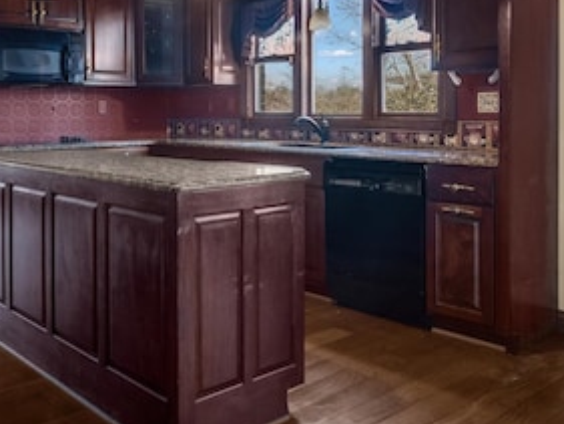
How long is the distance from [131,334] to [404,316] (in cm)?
193

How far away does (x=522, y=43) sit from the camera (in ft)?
11.4

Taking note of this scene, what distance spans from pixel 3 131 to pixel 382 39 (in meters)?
2.93

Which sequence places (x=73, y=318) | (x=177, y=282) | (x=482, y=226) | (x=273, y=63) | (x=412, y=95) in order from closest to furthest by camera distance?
(x=177, y=282) → (x=73, y=318) → (x=482, y=226) → (x=412, y=95) → (x=273, y=63)

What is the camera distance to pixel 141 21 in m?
5.15

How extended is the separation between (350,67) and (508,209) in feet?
5.94

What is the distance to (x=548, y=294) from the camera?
385 cm

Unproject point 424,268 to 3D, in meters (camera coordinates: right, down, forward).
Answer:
(0.74, 0.28, 3.79)

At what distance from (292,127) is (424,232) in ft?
5.72

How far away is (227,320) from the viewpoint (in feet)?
7.81

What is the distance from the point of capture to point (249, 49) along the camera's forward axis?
537 centimetres

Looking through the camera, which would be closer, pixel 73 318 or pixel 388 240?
pixel 73 318

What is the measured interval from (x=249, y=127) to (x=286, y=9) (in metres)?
1.02

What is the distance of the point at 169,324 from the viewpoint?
223 centimetres

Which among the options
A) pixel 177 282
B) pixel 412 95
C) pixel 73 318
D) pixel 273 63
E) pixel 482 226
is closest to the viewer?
pixel 177 282

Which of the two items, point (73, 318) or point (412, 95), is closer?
point (73, 318)

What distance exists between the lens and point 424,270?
3795 mm

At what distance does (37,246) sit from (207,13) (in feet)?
10.1

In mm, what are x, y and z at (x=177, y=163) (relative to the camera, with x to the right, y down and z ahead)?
(-443, -203, 2714)

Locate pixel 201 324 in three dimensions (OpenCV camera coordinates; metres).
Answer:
(-0.28, 0.38, 2.29)

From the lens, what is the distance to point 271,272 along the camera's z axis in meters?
2.52

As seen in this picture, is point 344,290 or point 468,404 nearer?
point 468,404

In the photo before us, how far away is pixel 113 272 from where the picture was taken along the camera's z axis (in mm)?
2426
